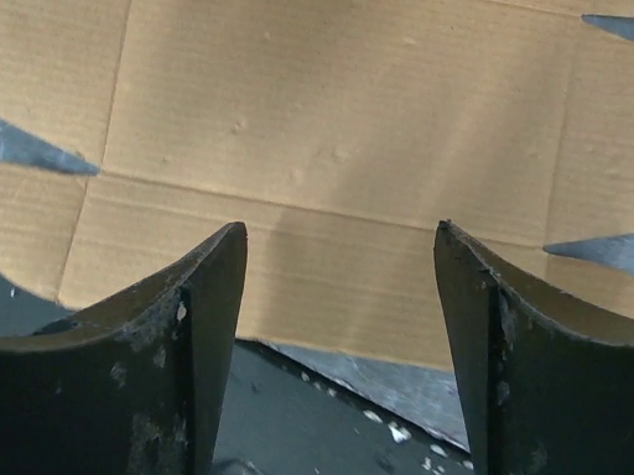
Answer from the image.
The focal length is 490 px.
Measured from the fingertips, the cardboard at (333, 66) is seven centimetres away.
